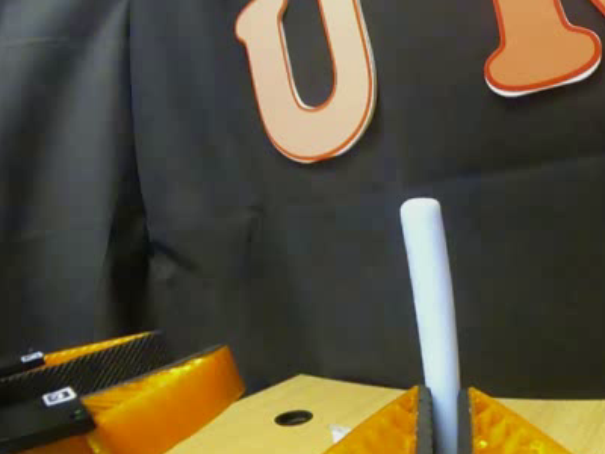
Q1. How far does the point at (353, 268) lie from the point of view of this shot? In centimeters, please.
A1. 67.7 centimeters.

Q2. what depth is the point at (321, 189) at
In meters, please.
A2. 0.699 meters.

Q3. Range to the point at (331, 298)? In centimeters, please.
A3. 72.6 centimeters.

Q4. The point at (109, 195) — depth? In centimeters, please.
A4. 95.1 centimeters.

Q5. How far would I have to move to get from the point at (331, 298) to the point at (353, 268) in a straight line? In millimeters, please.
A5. 80 millimeters.

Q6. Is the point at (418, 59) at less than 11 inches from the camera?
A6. No.

